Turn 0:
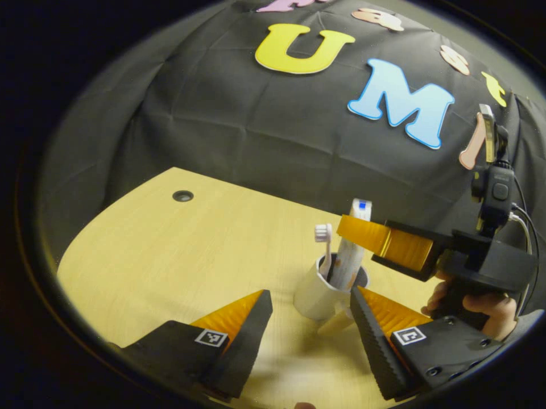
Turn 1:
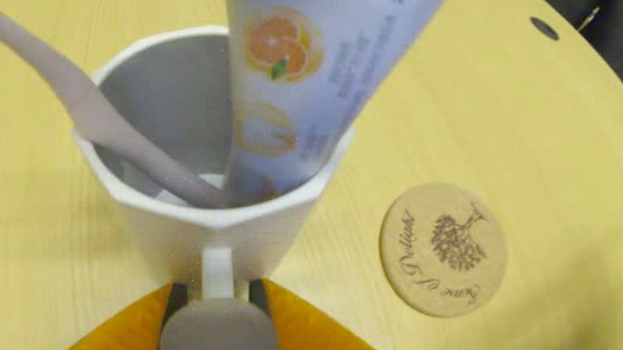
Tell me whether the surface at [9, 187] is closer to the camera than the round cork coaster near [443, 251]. yep
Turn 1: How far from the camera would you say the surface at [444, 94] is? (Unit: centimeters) approx. 31.2 centimetres
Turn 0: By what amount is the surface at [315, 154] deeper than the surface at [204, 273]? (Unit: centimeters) approx. 29.8 centimetres
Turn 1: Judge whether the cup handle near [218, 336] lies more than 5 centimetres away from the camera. yep
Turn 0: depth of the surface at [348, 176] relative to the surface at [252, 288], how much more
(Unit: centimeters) approx. 32.0 centimetres
